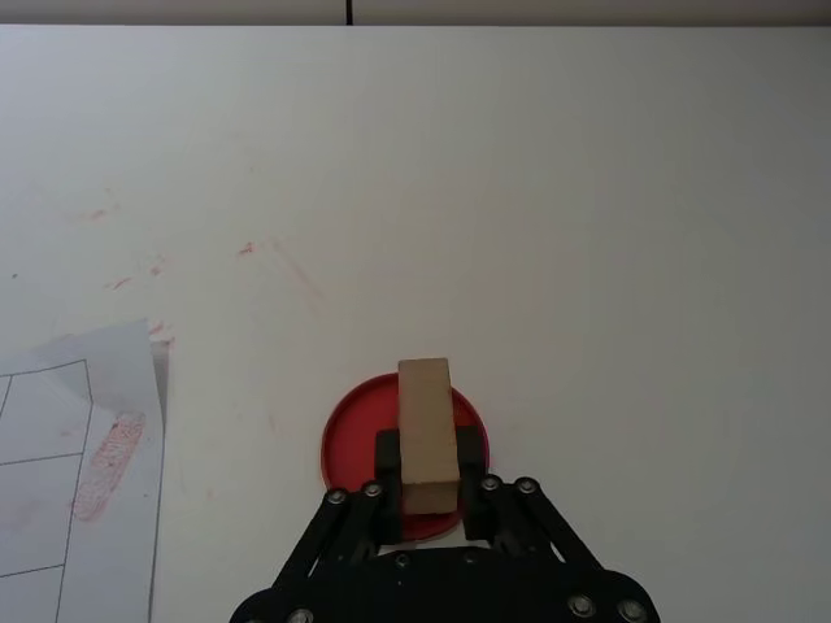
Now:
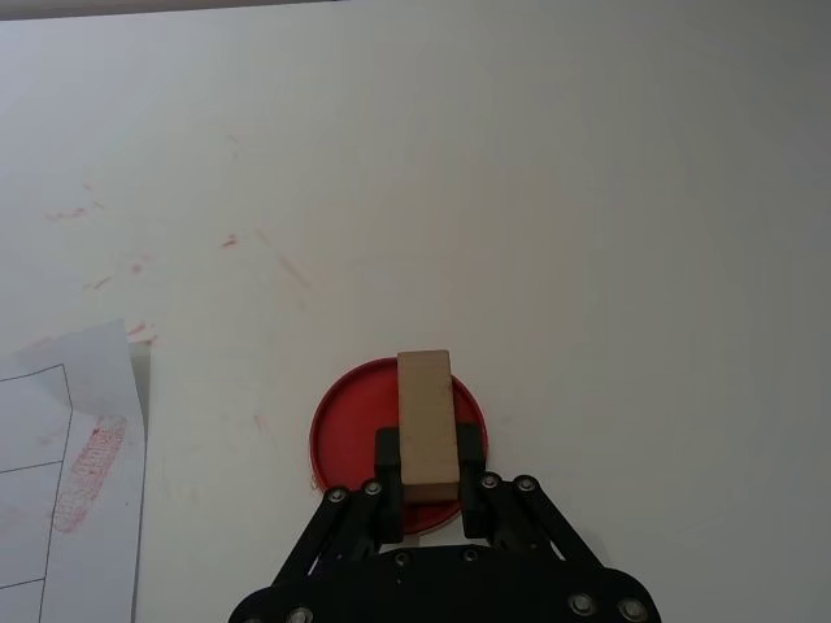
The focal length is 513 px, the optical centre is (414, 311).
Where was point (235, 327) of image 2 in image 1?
[251, 331]
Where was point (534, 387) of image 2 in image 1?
[532, 397]
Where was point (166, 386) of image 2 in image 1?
[183, 385]
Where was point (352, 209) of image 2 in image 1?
[363, 223]
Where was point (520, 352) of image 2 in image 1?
[519, 364]
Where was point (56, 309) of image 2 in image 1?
[76, 307]
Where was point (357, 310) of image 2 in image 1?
[367, 319]
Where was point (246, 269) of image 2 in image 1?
[261, 276]
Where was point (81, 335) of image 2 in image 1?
[102, 333]
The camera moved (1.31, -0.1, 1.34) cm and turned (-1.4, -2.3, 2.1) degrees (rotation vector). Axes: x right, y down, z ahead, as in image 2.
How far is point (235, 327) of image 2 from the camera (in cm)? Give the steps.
Same point in image 1: (251, 331)
Lens distortion: small
Without the rotation = (251, 331) rotated by (1.4, 2.3, -2.1) degrees = (274, 324)
Shift in x = 274 − 235 = 39 px
Pixels from centre = 274 − 414 = -140 px
Depth = (focal length × move right − pixels from centre × move ahead) ÷ shift = (513 × 1.31 − (-140) × 1.34) ÷ 39 = (672.03 − (-187.6)) ÷ 39 = 859.63 ÷ 39 = 22.0 cm
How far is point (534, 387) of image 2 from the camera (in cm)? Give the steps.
Same point in image 1: (532, 397)
Lens distortion: small
Without the rotation = (532, 397) rotated by (1.4, 2.3, -2.1) degrees = (556, 380)
Shift in x = 556 − 534 = 22 px
Pixels from centre = 556 − 414 = 142 px
Depth = (focal length × move right − pixels from centre × move ahead) ÷ shift = (513 × 1.31 − 142 × 1.34) ÷ 22 = (672.03 − 190.28) ÷ 22 = 481.75 ÷ 22 = 21.9 cm
